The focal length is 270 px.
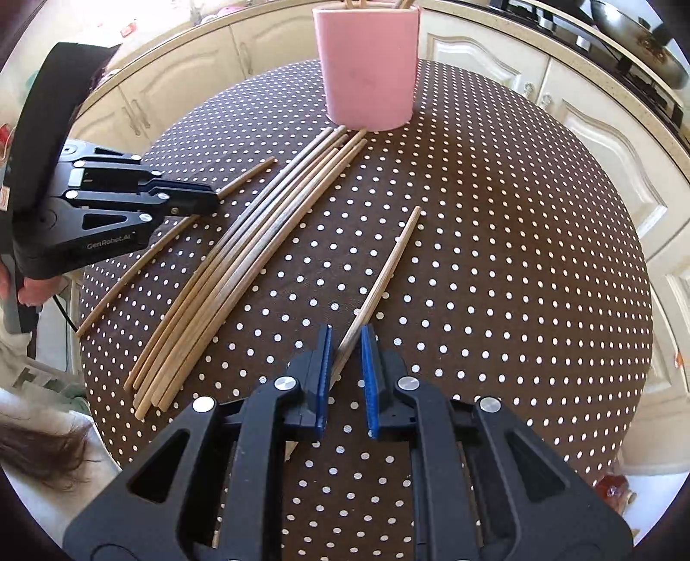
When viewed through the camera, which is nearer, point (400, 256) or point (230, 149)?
point (400, 256)

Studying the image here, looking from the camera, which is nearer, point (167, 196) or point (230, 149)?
point (167, 196)

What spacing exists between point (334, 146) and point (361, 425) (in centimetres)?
19.6

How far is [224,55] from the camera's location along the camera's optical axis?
63.0 centimetres

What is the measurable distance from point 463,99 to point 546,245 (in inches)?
7.91

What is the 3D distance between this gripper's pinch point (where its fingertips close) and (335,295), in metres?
0.027

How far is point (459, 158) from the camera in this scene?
192 mm

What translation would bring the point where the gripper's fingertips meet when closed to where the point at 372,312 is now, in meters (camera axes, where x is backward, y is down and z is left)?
(-0.010, -0.012, -0.013)

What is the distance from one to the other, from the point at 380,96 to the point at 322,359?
0.649 feet

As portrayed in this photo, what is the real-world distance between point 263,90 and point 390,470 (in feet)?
1.301

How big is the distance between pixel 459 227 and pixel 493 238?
0.082 ft

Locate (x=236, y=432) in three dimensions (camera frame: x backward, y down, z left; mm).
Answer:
(-64, 50, 33)

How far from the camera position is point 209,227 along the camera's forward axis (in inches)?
6.78

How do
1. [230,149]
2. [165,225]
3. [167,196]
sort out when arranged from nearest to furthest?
[167,196] → [165,225] → [230,149]

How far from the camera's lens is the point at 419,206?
6.63 inches

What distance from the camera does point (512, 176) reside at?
0.183 metres

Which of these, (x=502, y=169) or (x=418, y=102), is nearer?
(x=502, y=169)

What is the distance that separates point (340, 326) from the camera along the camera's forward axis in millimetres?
137

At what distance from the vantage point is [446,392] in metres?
0.116

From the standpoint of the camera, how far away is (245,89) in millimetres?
292

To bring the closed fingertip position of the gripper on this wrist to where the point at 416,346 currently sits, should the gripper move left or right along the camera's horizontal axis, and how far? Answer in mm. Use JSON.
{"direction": "right", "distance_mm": 35}

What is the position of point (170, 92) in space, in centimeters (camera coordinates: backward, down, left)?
(-62.4, -59.9, 60.9)

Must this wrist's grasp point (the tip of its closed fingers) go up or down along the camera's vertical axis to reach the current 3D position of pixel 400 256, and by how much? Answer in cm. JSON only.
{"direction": "up", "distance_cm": 4.2}

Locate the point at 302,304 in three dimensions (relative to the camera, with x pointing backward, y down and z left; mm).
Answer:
(-144, 21, 24)

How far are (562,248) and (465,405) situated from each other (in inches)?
6.05

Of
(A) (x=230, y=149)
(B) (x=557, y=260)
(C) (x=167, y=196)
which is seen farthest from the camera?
(A) (x=230, y=149)

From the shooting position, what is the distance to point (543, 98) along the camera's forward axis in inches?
14.29
